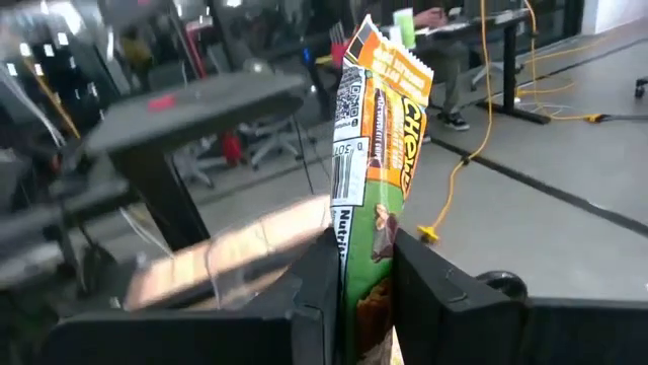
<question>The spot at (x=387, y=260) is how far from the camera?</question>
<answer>8.5 centimetres.</answer>
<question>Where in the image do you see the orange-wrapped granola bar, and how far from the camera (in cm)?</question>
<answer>(x=376, y=132), 8.9 centimetres</answer>
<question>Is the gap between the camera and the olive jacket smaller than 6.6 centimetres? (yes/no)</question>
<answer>There isn't an olive jacket in this view.</answer>
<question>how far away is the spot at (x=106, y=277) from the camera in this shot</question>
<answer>40.8 centimetres.</answer>
